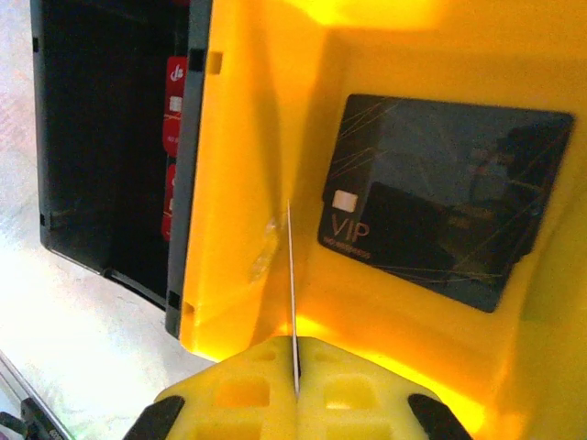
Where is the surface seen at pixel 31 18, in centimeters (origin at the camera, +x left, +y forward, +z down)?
(12.1, 16.8, -9.5)

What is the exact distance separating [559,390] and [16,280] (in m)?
0.543

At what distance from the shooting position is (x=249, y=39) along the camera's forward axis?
113mm

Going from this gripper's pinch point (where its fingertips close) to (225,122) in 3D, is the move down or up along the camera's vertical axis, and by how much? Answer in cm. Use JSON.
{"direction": "up", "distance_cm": 6.7}

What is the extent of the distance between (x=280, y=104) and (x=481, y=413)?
15.5 centimetres

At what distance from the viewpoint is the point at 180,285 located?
139 mm

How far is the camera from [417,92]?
0.491ft

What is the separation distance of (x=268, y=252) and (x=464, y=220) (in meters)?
0.083

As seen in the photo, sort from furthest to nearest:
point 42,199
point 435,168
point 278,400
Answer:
1. point 42,199
2. point 435,168
3. point 278,400

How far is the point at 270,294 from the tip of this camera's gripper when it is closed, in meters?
0.078

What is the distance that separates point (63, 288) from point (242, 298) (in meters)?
0.313

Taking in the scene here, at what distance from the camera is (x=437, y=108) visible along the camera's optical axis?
0.146 metres

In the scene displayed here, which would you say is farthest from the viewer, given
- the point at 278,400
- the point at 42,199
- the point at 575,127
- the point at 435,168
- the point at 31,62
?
the point at 31,62

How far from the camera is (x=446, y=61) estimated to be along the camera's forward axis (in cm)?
14.2

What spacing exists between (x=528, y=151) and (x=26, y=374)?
60.7cm

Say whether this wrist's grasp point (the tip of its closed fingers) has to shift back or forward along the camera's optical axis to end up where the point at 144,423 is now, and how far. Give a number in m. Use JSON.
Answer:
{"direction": "back", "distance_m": 0.036}

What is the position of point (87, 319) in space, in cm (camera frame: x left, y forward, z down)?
(20.1, 35.7, 9.8)

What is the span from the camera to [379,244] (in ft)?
0.551

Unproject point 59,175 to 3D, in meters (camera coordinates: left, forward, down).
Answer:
(0.124, 0.193, -0.025)

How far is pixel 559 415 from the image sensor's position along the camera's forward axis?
0.078 m

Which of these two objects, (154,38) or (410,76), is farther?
(154,38)

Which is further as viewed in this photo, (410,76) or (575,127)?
(410,76)

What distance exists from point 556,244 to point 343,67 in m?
0.109

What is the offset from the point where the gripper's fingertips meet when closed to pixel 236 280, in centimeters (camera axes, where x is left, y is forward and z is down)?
(2.3, 5.3, -1.1)

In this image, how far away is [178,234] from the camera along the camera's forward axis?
0.135 meters

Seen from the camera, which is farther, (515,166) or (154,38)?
(154,38)

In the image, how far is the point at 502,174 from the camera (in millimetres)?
137
